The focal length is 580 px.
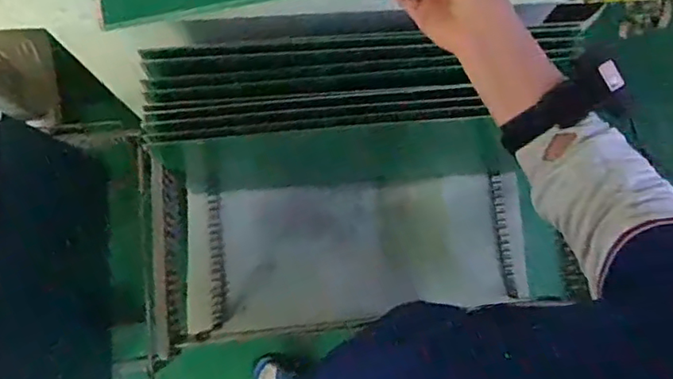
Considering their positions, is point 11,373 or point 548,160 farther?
point 11,373

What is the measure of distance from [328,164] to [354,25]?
1.046 ft

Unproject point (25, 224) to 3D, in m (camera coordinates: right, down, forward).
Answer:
(-0.632, 0.071, 1.171)

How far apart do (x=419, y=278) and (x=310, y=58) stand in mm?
450

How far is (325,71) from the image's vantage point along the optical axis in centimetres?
75.0

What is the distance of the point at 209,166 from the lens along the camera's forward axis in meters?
0.998

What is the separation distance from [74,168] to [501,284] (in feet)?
3.119

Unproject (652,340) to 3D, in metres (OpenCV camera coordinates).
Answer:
(0.301, 0.144, 0.560)

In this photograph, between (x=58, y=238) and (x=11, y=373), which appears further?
(x=58, y=238)

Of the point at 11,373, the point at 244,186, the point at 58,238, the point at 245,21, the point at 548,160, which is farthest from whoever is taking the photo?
the point at 58,238

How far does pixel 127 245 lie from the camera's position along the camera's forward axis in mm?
1420

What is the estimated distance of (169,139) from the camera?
2.454 feet

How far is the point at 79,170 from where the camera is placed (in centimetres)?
131.8

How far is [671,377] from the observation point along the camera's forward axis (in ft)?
1.853

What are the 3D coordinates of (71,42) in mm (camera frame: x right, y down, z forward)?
(-392, -217, 851)

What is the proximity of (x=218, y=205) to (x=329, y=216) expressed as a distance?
19.3cm

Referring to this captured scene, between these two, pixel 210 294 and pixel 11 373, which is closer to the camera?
pixel 210 294

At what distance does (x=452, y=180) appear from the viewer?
1024 millimetres

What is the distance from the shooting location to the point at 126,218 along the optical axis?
1.424 m

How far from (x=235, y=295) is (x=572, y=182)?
0.656 m

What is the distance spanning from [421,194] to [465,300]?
19.7cm

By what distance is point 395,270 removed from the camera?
101.4 centimetres

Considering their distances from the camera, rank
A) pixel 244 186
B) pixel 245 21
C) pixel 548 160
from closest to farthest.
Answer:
pixel 548 160, pixel 245 21, pixel 244 186
